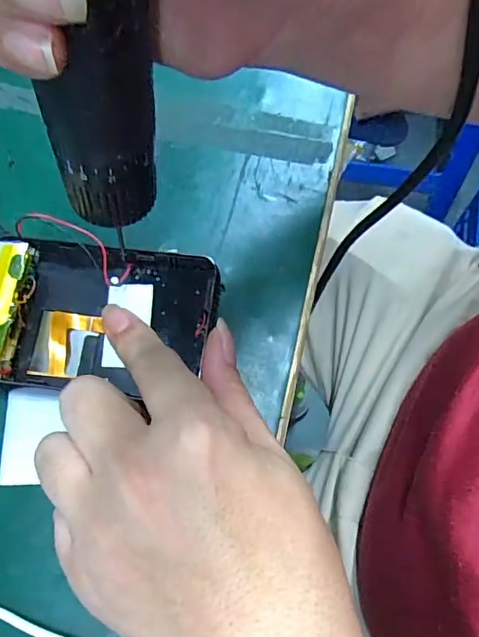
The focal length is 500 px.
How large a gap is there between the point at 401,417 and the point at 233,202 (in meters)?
0.188

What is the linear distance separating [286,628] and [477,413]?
0.163m

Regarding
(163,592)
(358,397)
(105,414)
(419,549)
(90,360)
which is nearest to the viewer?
(163,592)

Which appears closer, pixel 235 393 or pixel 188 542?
pixel 188 542

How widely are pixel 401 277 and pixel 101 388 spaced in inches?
12.49

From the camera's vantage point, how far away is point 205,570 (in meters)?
0.140

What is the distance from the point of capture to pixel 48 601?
0.177m

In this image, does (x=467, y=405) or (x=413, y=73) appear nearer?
(x=413, y=73)

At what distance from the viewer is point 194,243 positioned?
0.254 m

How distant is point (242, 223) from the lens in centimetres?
26.0

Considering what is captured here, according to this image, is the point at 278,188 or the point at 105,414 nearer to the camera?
the point at 105,414

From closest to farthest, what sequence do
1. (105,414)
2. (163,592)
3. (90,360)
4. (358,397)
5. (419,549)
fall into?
(163,592) < (105,414) < (90,360) < (419,549) < (358,397)

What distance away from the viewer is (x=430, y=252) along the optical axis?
1.424 feet

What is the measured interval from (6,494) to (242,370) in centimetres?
11.5

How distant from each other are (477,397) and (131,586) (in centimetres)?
20.0

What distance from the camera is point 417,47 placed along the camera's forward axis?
0.191 metres

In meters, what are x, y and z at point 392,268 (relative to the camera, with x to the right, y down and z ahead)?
(0.124, -0.037, 0.431)

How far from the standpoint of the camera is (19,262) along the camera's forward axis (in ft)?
0.720

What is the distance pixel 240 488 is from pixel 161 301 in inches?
4.29

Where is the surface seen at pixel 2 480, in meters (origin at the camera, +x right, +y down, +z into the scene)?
(-0.100, 0.068, 0.195)

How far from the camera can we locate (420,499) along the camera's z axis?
26.0 centimetres

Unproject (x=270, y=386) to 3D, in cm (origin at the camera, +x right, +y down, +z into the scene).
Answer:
(1.3, 3.1, 22.3)

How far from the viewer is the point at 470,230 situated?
942 mm
